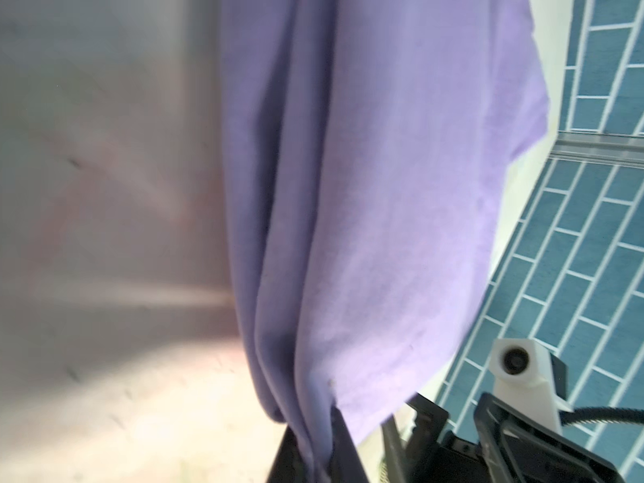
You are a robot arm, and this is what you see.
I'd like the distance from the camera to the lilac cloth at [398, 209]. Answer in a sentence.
That's 8 cm.
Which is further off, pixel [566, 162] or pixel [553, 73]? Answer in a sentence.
Pixel [566, 162], it's more distant.
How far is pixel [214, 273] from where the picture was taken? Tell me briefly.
Somewhere near 9 cm.
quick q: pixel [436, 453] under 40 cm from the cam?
Yes.
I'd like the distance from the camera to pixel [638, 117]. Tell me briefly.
Estimated at 43 cm.
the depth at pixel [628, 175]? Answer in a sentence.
That's 45 cm.
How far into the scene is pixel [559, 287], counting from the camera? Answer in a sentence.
That's 48 cm.
